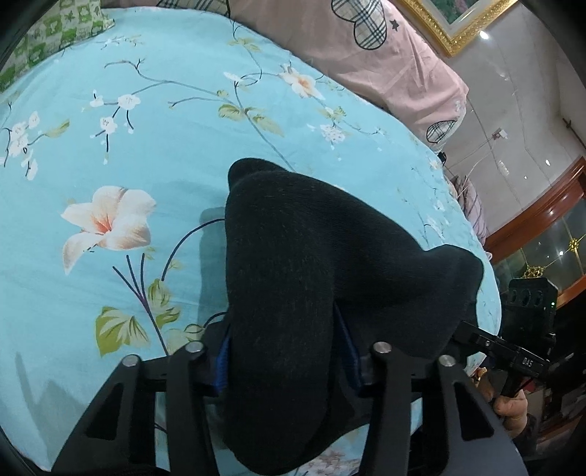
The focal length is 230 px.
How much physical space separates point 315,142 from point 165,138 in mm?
201

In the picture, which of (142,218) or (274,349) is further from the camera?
(142,218)

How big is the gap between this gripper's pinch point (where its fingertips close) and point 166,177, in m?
0.124

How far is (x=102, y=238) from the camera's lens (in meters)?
0.099

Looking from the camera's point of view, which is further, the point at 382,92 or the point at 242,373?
the point at 382,92

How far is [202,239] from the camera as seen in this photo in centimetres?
13.9

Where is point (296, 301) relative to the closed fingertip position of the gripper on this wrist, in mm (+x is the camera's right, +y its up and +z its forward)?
(4, 13, -43)

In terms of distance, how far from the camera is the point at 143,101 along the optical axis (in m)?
0.157

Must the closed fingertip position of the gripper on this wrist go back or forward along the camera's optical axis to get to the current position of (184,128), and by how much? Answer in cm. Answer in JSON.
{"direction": "forward", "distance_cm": 4.2}

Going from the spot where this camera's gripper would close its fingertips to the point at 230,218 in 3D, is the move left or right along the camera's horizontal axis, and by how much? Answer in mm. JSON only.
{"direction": "left", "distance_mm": 29}

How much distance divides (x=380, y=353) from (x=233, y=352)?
2.20 inches

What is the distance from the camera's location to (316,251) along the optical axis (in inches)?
3.98

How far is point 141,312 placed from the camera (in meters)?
0.098

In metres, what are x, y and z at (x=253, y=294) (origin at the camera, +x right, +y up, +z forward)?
(-0.014, -0.019, 0.088)

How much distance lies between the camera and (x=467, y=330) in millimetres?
137

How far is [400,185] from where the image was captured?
0.355 metres

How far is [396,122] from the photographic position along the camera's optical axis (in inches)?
22.73

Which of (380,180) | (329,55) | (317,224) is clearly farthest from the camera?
(329,55)

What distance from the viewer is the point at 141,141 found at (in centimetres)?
14.2

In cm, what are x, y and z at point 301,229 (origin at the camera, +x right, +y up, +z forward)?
(0.6, 0.7, 10.2)

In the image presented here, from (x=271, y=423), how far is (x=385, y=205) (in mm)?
296

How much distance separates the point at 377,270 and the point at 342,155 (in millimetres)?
247

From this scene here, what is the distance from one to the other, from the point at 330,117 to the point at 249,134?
223 mm

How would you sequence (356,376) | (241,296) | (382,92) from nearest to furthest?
(356,376) → (241,296) → (382,92)

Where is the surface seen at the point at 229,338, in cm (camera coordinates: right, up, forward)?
(-2.4, -3.7, 8.3)

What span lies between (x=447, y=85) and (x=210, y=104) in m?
0.880

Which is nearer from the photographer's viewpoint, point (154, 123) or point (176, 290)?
point (176, 290)
